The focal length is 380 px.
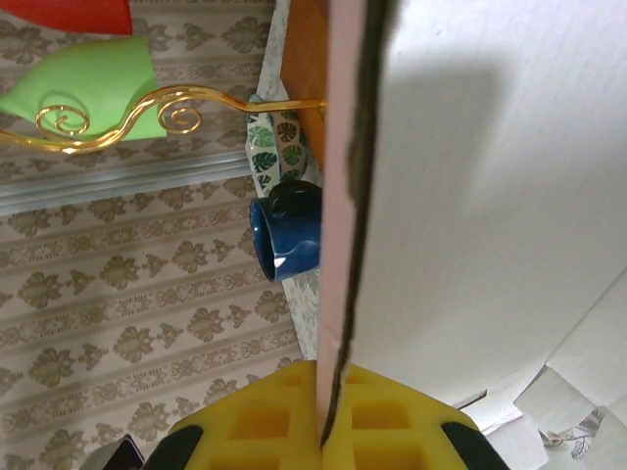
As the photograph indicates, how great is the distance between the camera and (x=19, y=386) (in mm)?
651

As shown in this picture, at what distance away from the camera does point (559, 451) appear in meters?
0.207

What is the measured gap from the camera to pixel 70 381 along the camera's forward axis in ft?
2.207

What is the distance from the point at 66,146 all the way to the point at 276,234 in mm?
185

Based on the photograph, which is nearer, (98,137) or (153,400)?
(98,137)

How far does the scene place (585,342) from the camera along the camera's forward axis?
6.78 inches

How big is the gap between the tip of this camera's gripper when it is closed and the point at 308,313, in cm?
53.6

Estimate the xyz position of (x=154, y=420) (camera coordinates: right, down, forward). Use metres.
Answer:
(-0.295, 0.339, 0.691)

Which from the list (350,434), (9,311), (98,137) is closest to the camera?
(350,434)

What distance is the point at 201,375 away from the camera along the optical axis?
732 mm

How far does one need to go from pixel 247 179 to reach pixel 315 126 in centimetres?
51.3

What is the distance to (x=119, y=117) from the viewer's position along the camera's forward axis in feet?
0.991

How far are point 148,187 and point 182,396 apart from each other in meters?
0.420

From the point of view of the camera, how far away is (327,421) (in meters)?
0.062

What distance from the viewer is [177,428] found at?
6.3cm

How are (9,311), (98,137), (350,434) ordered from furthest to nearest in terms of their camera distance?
(9,311) > (98,137) > (350,434)

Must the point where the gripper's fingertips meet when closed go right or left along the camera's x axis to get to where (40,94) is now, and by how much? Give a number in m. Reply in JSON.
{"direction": "left", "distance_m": 0.208}

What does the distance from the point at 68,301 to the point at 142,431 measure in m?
0.276

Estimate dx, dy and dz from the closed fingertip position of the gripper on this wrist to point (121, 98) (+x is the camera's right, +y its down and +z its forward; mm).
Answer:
(-153, -142, 203)

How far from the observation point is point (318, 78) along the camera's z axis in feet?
1.139

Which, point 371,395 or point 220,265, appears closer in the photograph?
point 371,395

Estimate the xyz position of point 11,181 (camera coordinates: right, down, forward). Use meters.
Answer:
(-0.552, -0.096, 0.684)

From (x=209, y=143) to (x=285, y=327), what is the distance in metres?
0.407

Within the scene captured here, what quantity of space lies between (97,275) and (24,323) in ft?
0.459

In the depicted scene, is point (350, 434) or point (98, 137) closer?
point (350, 434)

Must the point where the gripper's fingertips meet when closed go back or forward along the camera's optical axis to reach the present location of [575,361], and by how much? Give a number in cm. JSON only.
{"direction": "forward", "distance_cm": 8.6}

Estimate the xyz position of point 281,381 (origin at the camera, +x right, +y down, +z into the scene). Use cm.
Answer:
(-0.7, 3.0, 7.9)
